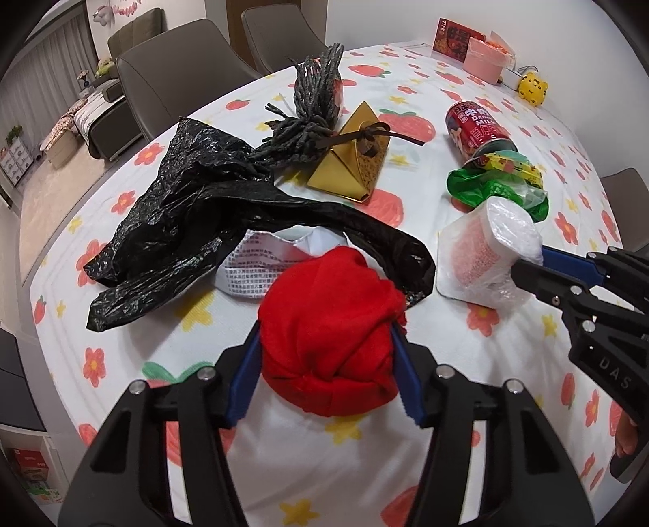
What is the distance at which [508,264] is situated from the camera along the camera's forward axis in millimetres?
120

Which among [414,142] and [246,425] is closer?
[246,425]

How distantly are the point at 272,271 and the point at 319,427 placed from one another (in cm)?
9.9

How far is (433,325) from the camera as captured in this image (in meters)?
0.156

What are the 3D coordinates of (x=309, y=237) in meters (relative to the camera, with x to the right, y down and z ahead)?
(-0.009, -0.014, 0.139)

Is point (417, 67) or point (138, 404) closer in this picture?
point (138, 404)

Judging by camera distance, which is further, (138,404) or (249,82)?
(249,82)

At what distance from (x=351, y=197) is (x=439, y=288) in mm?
100

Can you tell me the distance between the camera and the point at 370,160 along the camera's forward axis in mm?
195

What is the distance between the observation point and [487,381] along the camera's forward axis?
0.136 meters

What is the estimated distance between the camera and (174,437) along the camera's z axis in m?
0.110

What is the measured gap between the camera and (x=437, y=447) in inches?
1.72

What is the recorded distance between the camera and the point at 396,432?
0.122 meters

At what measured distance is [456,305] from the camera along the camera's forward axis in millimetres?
163

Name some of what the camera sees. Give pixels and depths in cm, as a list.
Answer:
- printed white paper (260,264): 14.3 cm
- strawberry-print tablecloth (284,466): 11.0 cm
- gold box (357,166): 18.2 cm
- black plastic bag (183,211): 12.9 cm

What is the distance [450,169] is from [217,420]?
287 millimetres

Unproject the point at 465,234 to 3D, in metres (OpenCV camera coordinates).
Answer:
(0.096, -0.020, 0.151)

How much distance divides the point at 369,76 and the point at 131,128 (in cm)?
203.8
